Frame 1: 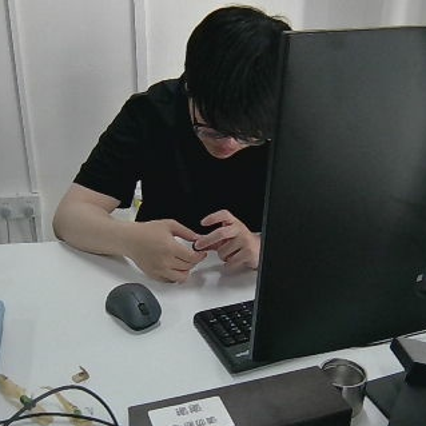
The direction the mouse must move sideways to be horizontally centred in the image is right.
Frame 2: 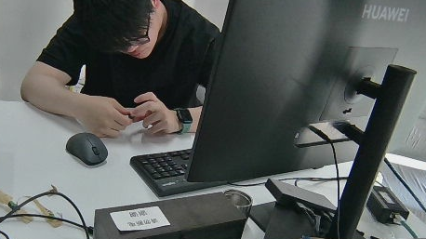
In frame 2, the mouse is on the left.
